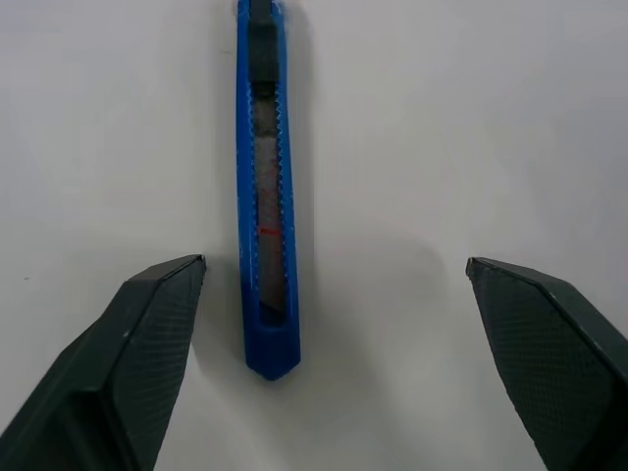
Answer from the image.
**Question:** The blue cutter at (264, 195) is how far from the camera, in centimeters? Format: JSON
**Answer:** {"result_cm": 10.1}

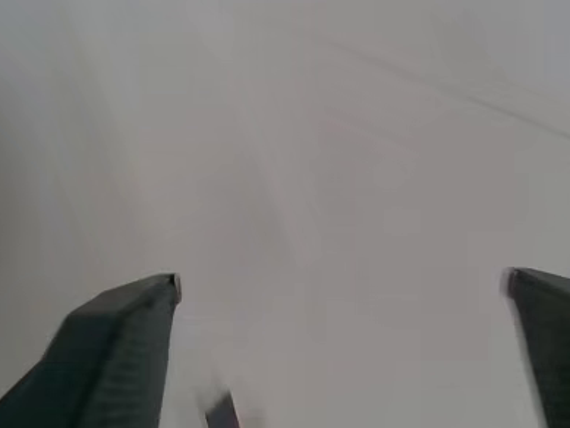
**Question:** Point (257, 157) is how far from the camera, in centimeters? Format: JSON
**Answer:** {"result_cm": 18.3}

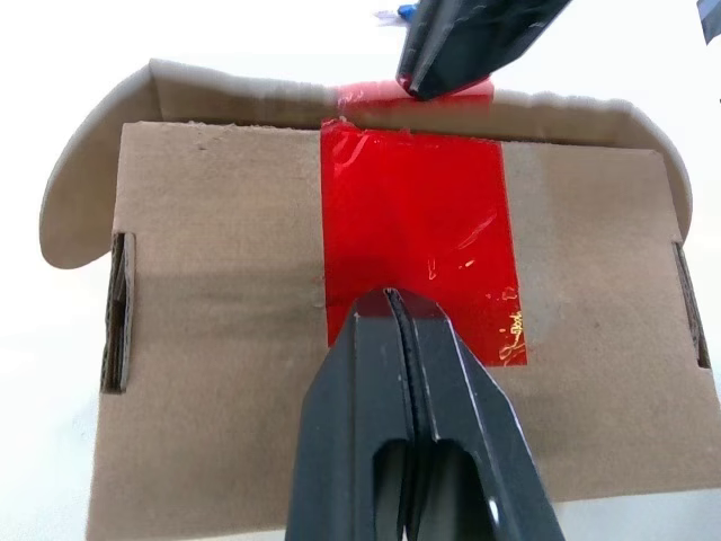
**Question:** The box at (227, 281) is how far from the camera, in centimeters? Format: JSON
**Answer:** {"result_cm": 10.2}

